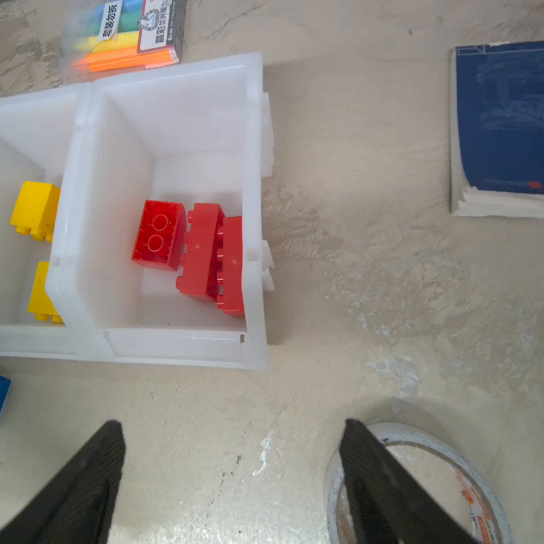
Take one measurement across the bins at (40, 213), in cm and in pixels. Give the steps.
Actual size: about 18.5 cm
Opposite edges: (33, 357), (47, 90)
Apparent size = sqrt((47 - 33)^2 + (357 - 90)^2) = 267 px
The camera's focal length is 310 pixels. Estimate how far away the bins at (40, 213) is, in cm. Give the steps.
Depth = focal length * actual size / apparent size = 310 * 18.5 / 267 = 21.5 cm
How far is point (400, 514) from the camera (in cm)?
6.3
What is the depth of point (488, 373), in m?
0.193
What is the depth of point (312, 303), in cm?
22.6
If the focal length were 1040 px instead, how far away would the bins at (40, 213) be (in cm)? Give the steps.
Depth = focal length * actual size / apparent size = 1040 * 18.5 / 267 = 72.1 cm
